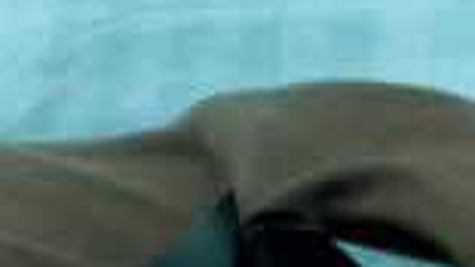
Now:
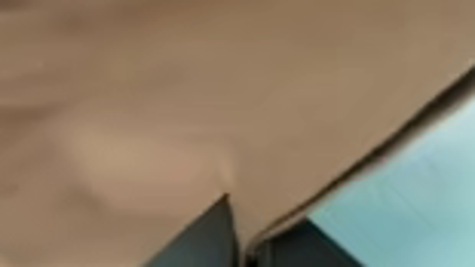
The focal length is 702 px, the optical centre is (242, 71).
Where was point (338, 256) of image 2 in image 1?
on the gripper
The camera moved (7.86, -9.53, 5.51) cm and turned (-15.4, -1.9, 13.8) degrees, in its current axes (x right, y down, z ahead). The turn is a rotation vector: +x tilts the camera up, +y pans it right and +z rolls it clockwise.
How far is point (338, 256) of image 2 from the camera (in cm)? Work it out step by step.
Same point in image 1: it moves with the camera, so can't triangulate
Depth by eye ≈ 14.7 cm
